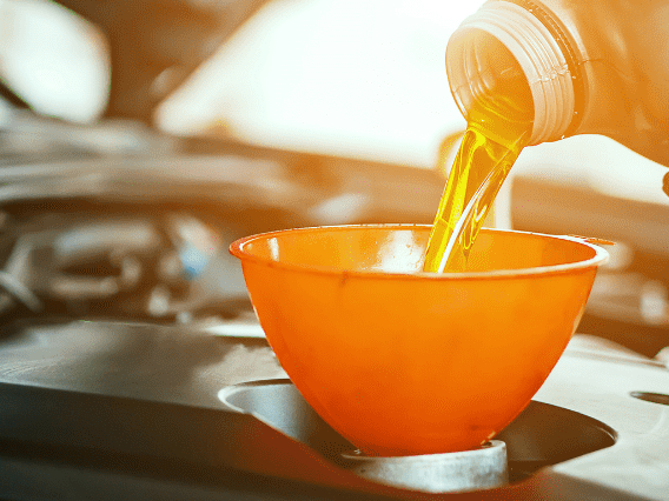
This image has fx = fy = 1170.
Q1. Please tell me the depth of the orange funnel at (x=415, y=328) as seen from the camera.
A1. 328 mm

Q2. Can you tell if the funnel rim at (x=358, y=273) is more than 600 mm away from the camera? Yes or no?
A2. no

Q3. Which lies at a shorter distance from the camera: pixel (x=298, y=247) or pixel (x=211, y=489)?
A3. pixel (x=211, y=489)

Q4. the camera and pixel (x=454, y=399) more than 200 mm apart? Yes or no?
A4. yes

